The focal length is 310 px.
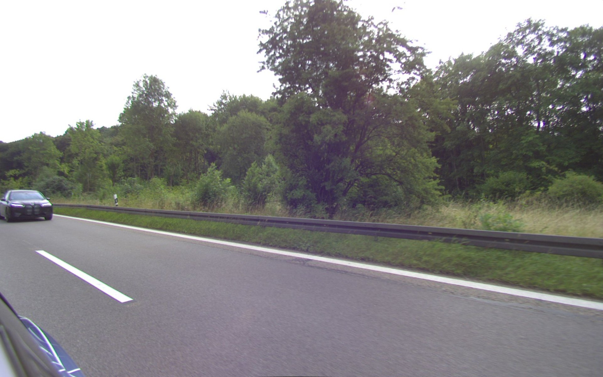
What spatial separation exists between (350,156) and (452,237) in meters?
7.13

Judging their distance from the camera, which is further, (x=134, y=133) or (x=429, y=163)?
(x=134, y=133)

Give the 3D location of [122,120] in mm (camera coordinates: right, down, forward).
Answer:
(-32457, -12149, 58340)

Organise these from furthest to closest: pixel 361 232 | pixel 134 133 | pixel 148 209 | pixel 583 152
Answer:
pixel 134 133 > pixel 583 152 > pixel 148 209 > pixel 361 232

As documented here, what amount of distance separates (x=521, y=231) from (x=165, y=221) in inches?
472

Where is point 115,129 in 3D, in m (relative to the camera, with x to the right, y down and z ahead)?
(-32.96, -10.19, 56.97)

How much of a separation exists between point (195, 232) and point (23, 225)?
34.2ft

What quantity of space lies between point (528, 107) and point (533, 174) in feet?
22.0

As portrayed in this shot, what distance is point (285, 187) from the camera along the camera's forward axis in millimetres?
15210

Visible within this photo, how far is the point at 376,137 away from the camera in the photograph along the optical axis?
1258cm

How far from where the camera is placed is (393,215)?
1070cm

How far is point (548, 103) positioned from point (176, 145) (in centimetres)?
5606

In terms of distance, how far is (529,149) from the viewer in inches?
1125

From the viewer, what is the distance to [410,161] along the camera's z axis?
11.7m

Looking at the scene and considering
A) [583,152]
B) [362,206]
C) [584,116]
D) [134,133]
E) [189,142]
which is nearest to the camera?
[362,206]

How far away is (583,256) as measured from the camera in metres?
5.24

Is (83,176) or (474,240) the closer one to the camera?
(474,240)

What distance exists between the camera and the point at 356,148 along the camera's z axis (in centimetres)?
1284

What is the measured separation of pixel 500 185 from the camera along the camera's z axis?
90.0ft

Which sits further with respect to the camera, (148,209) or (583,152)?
(583,152)

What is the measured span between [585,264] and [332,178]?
836cm

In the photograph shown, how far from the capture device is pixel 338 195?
39.7 feet

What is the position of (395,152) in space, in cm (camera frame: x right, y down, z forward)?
(370, -126, 1177)
